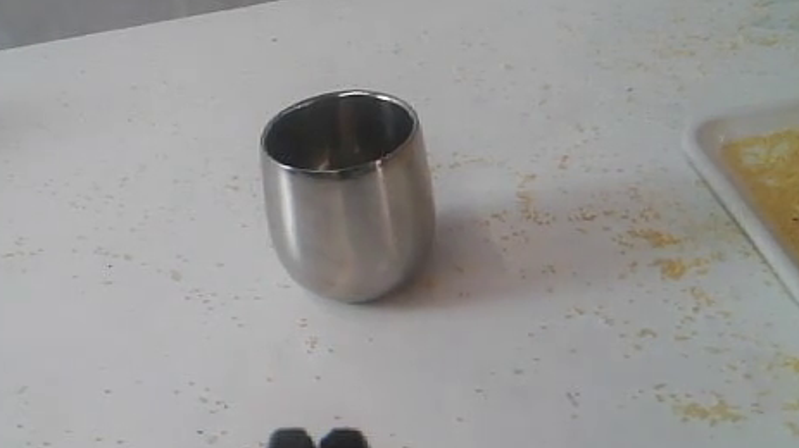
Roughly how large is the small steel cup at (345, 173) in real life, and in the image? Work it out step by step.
Real size ~ 9.4 cm
Edge pixels: (334, 94), (363, 300)
Size in pixels = sqrt((363 - 334)**2 + (300 - 94)**2) = 208 px
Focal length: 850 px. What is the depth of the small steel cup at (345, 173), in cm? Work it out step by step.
Distance from the camera = focal length * real size / size in pixels = 850 * 9.4 / 208 = 38.4 cm
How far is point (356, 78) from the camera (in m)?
0.55
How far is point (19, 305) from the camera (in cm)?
41.2
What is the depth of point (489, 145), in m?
0.46
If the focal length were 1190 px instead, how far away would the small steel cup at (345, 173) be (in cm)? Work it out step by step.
Distance from the camera = focal length * real size / size in pixels = 1190 * 9.4 / 208 = 53.8 cm
